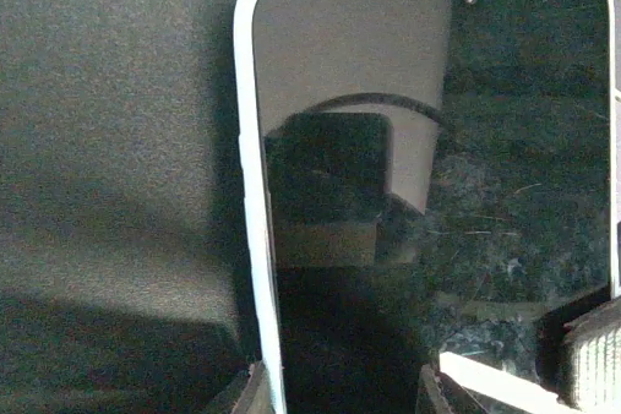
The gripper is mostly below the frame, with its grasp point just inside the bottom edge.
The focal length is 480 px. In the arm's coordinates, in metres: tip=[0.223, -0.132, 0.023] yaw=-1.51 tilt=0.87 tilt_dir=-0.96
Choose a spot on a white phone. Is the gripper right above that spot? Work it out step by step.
White phone: at (428, 141)
Going straight down, the gripper lands at: (332, 393)
Gap right in the image ≈ 0.015 m
Gap up in the image ≈ 0.051 m
Image right, in the arm's axes = (cos(yaw), sin(yaw)) = (cos(-1.51), sin(-1.51)) = (0.061, -0.998)
Image up, in the arm's axes = (-sin(yaw), cos(yaw)) = (0.998, 0.061)
Move = gap right × image right + gap up × image up = 0.015 × (0.061, -0.998) + 0.051 × (0.998, 0.061) = (0.052, -0.012) m
Goal = tip + move = (0.223, -0.132) + (0.052, -0.012) = (0.275, -0.144) m
Distance to move = √(0.052² + (-0.012)²) = 0.053 m
Lined up (within 0.02 m)? 0.053 ≥ 0.02, so no
